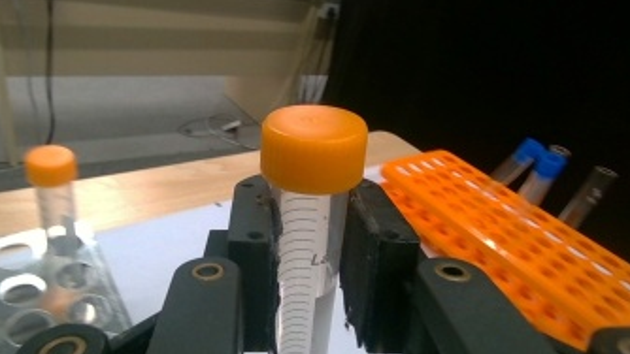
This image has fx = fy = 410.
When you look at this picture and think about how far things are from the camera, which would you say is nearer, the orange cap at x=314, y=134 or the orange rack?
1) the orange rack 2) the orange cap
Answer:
2
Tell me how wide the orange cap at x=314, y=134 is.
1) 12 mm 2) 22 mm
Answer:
2
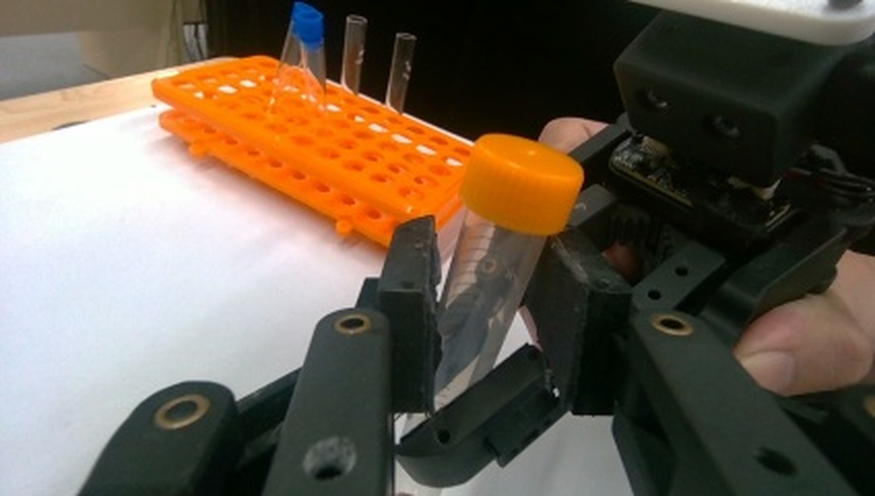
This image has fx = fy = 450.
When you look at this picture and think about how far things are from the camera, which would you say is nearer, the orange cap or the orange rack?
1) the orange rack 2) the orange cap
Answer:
2
